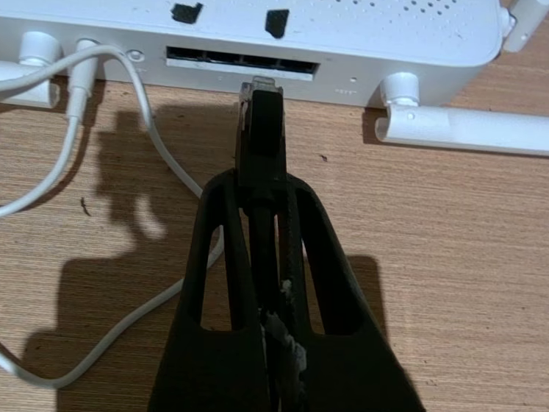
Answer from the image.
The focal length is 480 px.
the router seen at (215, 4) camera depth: 6 in
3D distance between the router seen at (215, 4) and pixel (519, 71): 5 in
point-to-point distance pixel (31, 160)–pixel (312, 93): 4 in
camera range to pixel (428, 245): 7 in
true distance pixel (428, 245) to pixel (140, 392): 4 in
